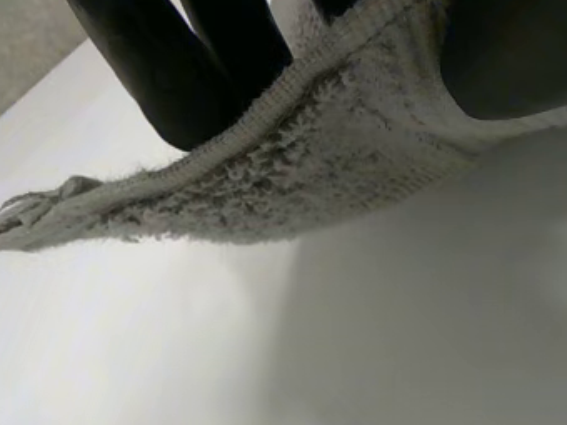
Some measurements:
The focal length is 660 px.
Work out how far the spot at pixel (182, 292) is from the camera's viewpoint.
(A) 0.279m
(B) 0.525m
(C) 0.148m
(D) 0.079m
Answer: A
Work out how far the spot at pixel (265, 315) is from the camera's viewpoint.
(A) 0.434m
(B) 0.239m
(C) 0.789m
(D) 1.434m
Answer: B
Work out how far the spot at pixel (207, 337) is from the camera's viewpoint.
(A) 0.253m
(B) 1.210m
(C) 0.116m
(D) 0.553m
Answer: A
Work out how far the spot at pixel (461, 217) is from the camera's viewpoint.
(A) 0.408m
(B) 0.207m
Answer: B
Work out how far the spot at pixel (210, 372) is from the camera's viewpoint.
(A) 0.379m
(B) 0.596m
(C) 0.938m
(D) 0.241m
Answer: D
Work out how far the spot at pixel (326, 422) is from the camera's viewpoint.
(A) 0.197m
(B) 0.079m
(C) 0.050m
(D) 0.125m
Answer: A
